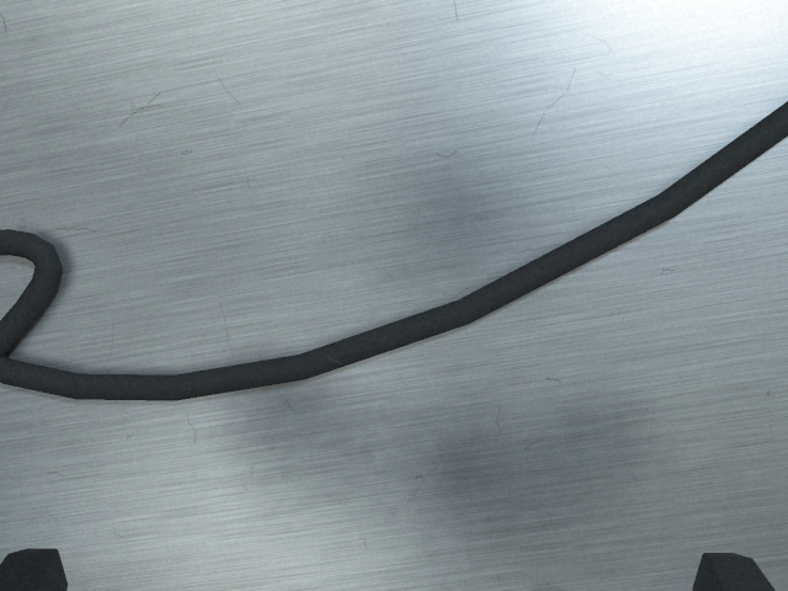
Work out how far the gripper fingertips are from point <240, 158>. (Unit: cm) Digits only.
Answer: 8.9
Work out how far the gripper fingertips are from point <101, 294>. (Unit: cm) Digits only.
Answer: 9.1
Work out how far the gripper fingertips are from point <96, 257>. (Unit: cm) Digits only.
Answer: 9.5
